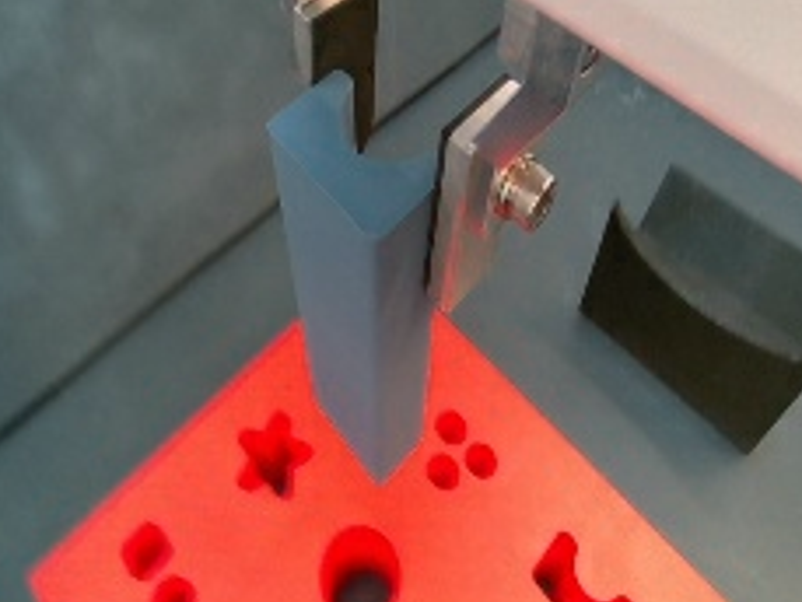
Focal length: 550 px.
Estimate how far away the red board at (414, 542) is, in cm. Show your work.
Physical span: about 29.1 cm
Edge pixels: (61, 542), (667, 542)
Span in the image = 667 - 61 = 606 px
Distance from the camera = focal length * physical span / span in the image = 550 * 29.1 / 606 = 26.4 cm
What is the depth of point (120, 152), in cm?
38.1
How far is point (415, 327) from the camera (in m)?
0.15
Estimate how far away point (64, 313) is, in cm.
36.7
